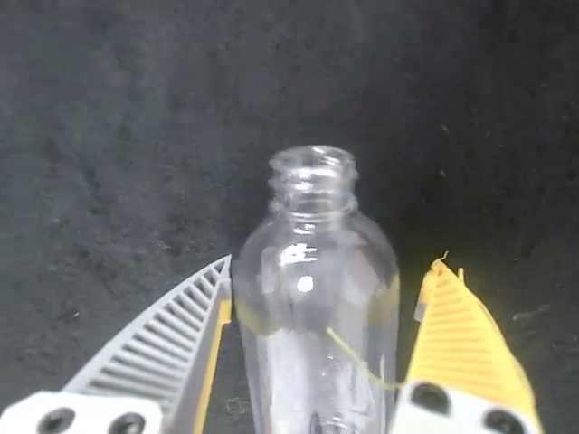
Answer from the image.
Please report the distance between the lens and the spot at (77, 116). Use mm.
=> Approximately 116 mm.
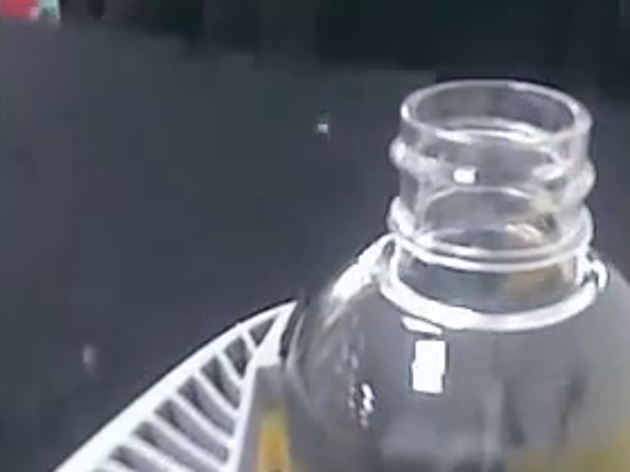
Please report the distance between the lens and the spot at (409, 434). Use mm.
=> Approximately 106 mm.
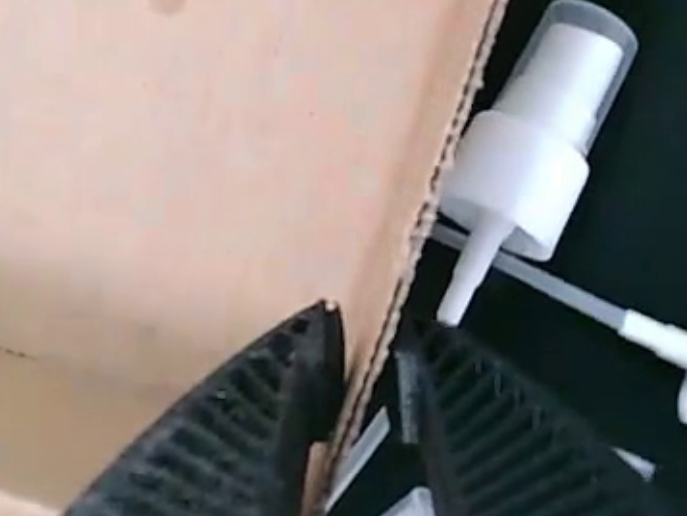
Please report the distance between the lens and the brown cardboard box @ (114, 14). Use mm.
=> Approximately 163 mm.
